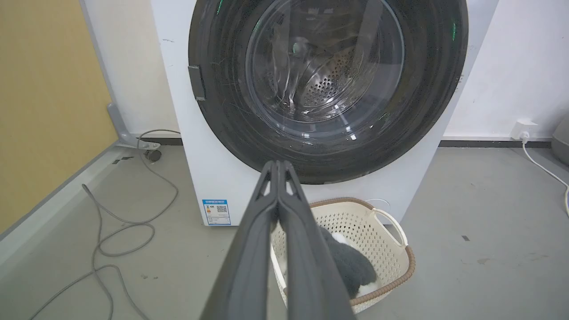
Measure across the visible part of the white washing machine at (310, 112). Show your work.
True size ~ 60.1 cm
Opposite edges: (176, 112), (451, 112)
Size in the image = 451 - 176 = 275 px
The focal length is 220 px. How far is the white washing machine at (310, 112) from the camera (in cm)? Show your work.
Distance = focal length * true size / size in the image = 220 * 60.1 / 275 = 48.1 cm
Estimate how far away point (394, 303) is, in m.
0.521
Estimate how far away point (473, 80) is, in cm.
95.2
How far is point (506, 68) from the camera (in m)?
0.928
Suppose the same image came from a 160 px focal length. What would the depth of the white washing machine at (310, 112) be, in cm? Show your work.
Distance = focal length * true size / size in the image = 160 * 60.1 / 275 = 35.0 cm
